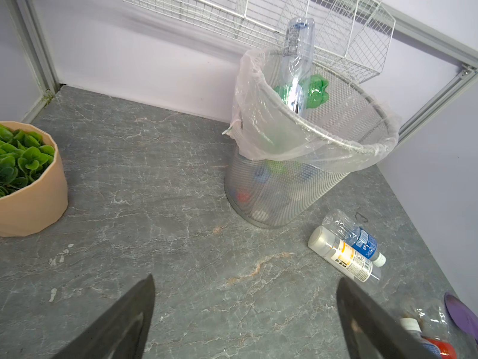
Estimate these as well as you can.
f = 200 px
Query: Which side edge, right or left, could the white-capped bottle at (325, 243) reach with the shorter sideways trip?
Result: Right.
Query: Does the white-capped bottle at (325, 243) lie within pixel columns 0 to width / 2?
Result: No.
